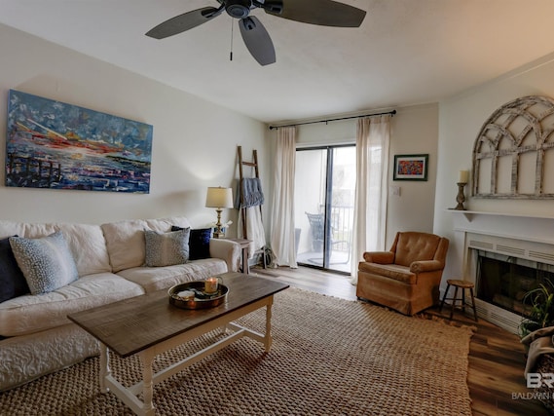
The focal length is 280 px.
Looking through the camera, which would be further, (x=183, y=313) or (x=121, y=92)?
(x=121, y=92)

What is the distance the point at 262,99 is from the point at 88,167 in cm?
223

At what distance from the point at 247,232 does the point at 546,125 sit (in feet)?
12.4

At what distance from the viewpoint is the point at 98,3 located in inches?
77.4

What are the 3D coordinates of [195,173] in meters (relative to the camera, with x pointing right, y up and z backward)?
(-1.14, 0.48, -3.91)

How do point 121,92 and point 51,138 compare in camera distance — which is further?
point 121,92

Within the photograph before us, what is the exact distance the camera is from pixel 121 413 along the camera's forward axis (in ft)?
5.15

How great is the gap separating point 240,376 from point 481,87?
12.1 feet

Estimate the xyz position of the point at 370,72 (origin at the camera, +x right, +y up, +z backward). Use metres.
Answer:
(0.96, 1.39, -2.85)

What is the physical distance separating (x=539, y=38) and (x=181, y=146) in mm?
3685

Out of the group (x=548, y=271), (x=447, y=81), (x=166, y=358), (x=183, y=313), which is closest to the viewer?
(x=183, y=313)

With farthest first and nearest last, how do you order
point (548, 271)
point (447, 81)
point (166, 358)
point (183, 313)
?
1. point (447, 81)
2. point (548, 271)
3. point (166, 358)
4. point (183, 313)

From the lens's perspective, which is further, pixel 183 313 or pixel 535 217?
pixel 535 217

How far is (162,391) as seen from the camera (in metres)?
1.75

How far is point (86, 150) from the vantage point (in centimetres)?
279

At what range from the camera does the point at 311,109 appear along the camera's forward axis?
418 cm

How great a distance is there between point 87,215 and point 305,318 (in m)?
2.46

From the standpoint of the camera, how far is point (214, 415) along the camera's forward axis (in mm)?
1576

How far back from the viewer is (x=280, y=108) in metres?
4.17

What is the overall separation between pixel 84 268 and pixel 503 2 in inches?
147

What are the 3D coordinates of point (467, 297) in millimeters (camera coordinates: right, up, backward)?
(2228, -1045, -3226)

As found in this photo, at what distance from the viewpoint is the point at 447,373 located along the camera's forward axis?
199 centimetres

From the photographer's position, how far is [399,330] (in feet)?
8.68
